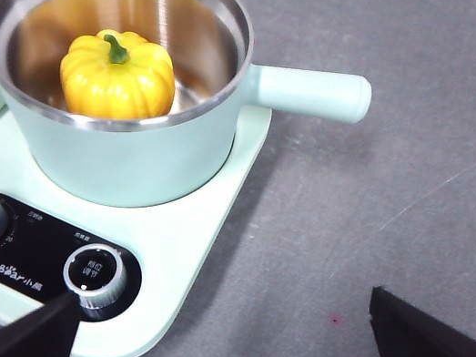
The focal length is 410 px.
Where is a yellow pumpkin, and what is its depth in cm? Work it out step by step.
Pixel: (116, 76)
Opposite edges: (60, 74), (173, 74)
Size in the image = 173 − 60 = 113 px
Physical size ≈ 7.5 cm
Depth = focal length × physical size ÷ size in the image = 410 × 7.5 ÷ 113 = 27.2 cm
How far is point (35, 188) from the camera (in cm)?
28.3
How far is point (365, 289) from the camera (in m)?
0.330
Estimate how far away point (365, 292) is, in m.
0.328
